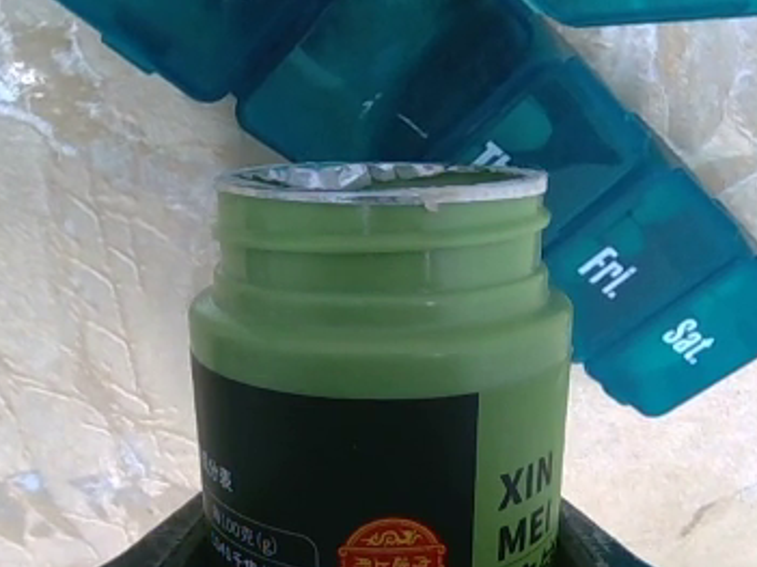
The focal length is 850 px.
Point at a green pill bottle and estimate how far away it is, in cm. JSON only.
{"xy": [382, 324], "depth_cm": 9.1}
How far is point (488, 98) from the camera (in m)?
0.125
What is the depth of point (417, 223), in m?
0.088
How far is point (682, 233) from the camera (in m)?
0.148
